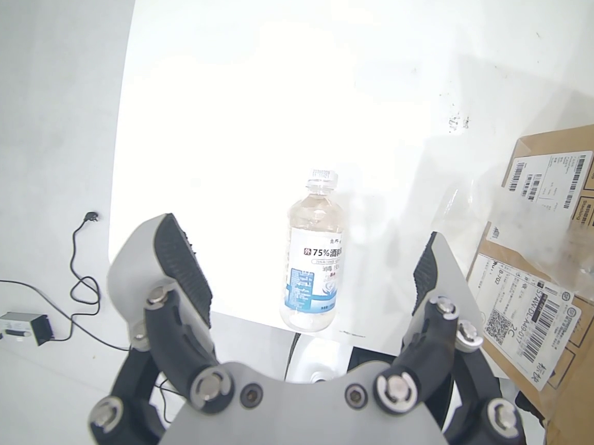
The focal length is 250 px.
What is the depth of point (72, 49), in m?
0.893
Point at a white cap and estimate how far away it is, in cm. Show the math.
Pixel: (321, 177)
Edge pixels: (310, 176), (337, 180)
Size in the image = sqrt((337 - 310)^2 + (180 - 176)^2) = 27 px
Real size ≈ 2.9 cm
Distance = focal length * real size / size in the image = 250 * 2.9 / 27 = 26.9 cm
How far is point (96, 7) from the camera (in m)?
0.864
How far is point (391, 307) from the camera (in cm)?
32.8
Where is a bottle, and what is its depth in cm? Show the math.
Pixel: (316, 219)
Edge pixels: (308, 331), (319, 170)
Size in the image = sqrt((319 - 308)^2 + (331 - 170)^2) = 161 px
Real size ≈ 17.9 cm
Distance = focal length * real size / size in the image = 250 * 17.9 / 161 = 27.8 cm
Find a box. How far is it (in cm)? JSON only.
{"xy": [570, 345], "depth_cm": 17.4}
